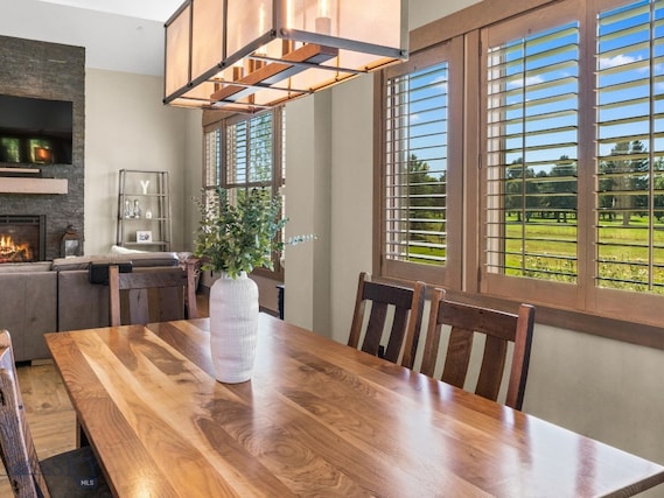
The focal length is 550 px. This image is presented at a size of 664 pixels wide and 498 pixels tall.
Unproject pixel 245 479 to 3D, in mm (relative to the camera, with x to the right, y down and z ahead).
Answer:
(-165, 440, 1045)

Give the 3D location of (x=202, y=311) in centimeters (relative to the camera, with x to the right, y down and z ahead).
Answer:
(-151, 73, 638)

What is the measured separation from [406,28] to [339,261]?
2.42 metres

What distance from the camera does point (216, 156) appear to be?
7572 mm

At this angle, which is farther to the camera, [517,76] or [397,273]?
[397,273]

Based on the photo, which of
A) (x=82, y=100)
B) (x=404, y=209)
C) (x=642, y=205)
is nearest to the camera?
(x=642, y=205)

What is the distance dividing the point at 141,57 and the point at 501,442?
7.94 metres

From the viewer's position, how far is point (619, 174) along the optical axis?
2147 millimetres

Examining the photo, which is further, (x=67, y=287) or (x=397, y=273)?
(x=67, y=287)

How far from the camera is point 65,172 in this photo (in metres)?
7.42

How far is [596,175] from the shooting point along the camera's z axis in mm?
2239

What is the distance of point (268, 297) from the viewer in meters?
6.10

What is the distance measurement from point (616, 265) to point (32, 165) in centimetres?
723

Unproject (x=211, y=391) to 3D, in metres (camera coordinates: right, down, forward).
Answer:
(-0.34, 0.41, 1.57)

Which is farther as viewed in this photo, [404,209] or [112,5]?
[112,5]

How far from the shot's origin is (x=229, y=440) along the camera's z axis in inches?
48.3

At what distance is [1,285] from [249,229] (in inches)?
127

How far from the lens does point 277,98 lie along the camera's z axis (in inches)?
90.7

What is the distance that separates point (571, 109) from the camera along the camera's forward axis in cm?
234

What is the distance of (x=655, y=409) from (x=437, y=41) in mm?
2098

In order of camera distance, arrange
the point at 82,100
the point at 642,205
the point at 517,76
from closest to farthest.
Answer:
the point at 642,205 → the point at 517,76 → the point at 82,100

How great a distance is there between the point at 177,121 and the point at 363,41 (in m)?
7.66

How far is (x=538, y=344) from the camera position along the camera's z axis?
8.24 feet
